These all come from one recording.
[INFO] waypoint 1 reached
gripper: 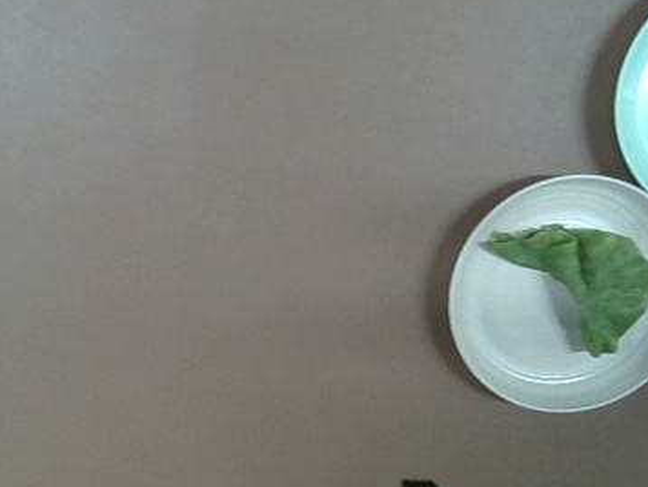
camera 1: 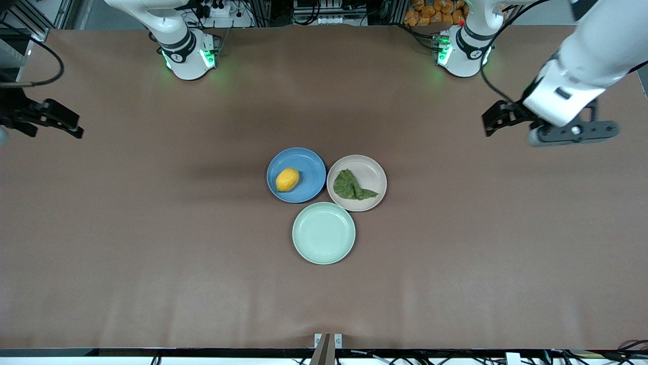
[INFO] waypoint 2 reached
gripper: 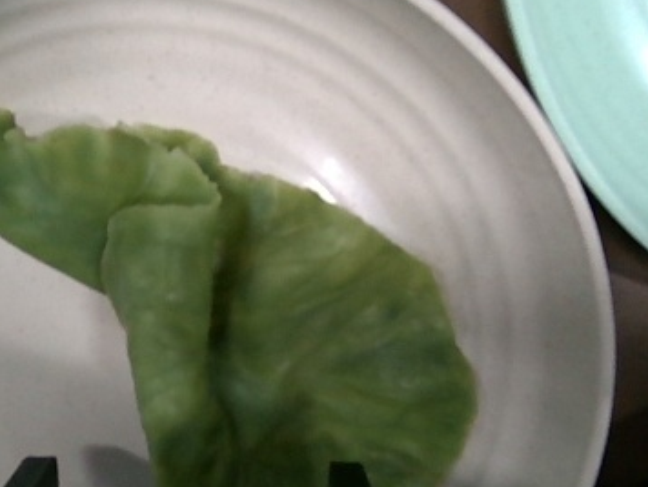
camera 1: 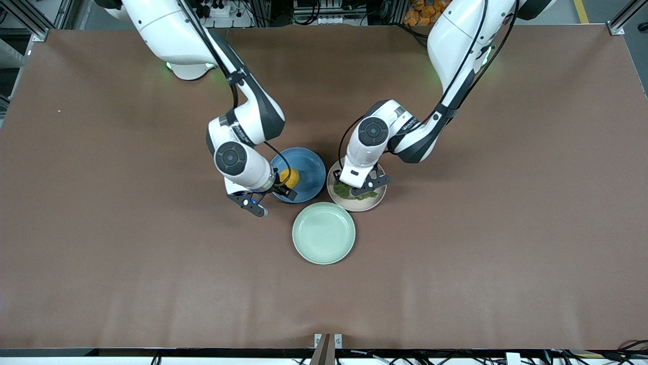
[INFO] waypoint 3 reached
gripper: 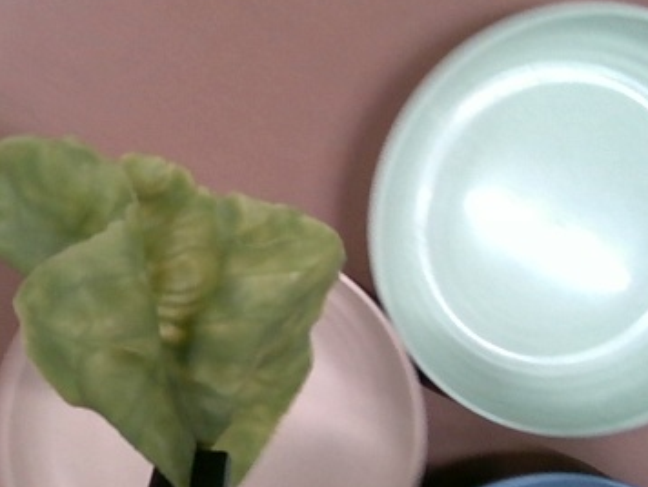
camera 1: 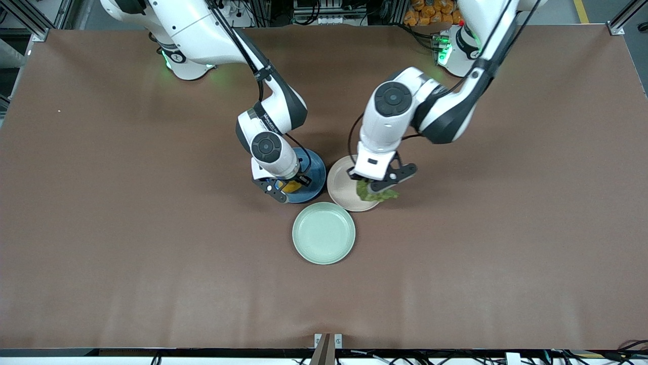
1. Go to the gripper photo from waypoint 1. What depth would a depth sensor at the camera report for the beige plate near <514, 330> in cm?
61.6 cm
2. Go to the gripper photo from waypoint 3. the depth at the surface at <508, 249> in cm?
35.3 cm
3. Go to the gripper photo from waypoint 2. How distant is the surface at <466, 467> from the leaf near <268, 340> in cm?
6.0 cm
